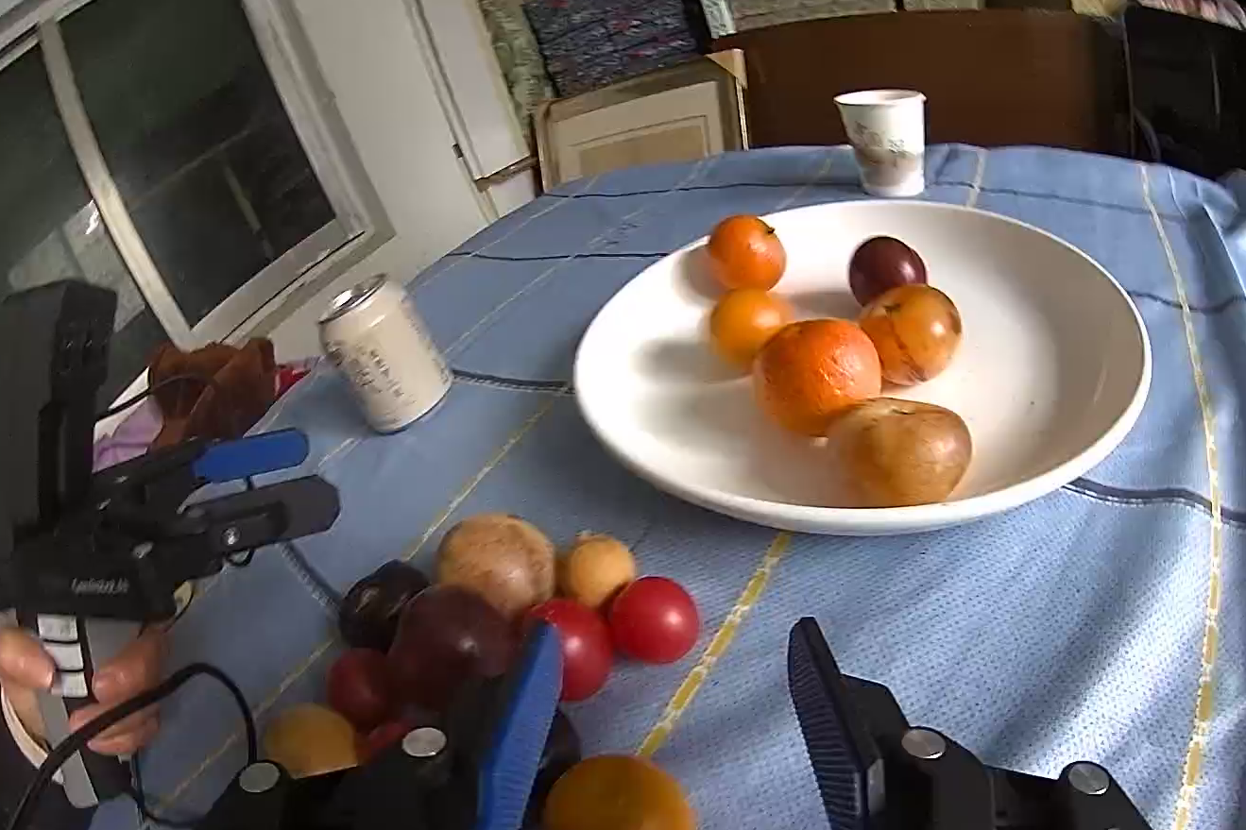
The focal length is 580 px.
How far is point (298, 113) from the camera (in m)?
1.00
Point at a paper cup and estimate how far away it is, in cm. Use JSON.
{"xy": [886, 120], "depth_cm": 36.6}
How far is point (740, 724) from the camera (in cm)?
15.8
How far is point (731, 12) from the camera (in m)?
1.05
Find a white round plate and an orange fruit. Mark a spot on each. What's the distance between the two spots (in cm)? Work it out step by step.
White round plate: at (1049, 376), depth: about 21.2 cm
Orange fruit: at (817, 367), depth: about 19.5 cm
Gap across the image: about 11.2 cm
Depth gap = 21.2 - 19.5 = 1.7 cm
Straight-line distance = sqrt(gap across the image^2 + depth gap^2) = sqrt(11.2^2 + 1.7^2) = 11.3 cm
